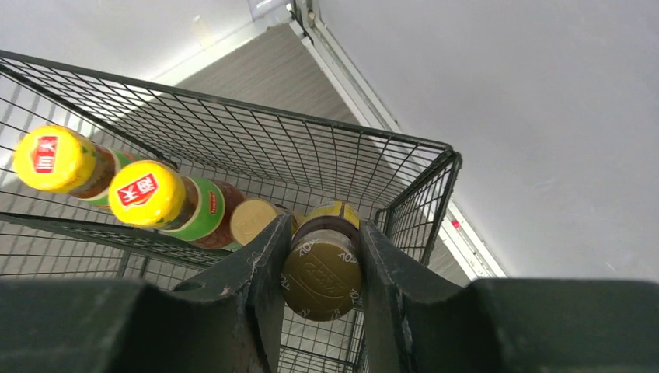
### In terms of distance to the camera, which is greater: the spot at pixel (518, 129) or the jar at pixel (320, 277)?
the spot at pixel (518, 129)

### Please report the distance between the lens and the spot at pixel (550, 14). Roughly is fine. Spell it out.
one hundred seventy-five millimetres

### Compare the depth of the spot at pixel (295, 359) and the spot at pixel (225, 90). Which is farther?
the spot at pixel (225, 90)

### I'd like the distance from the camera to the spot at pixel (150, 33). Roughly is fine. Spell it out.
three hundred seventy-six millimetres

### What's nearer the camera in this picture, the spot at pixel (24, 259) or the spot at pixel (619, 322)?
the spot at pixel (619, 322)

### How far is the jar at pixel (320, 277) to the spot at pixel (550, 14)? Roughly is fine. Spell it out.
one hundred eighty-two millimetres

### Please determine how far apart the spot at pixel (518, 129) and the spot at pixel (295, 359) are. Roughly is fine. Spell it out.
two hundred ninety-eight millimetres

